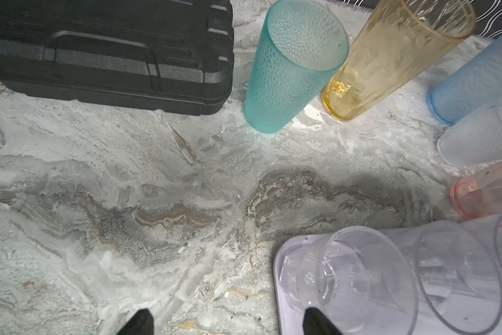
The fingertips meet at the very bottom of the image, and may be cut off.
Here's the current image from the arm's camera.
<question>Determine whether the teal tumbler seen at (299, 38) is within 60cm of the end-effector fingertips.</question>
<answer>Yes</answer>
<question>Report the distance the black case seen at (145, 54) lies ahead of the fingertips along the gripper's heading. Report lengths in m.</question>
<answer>0.187</answer>
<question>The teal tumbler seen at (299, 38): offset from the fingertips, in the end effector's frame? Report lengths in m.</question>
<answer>0.071 right; 0.114 up; 0.210 forward</answer>
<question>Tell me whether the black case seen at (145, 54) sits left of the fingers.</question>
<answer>Yes</answer>
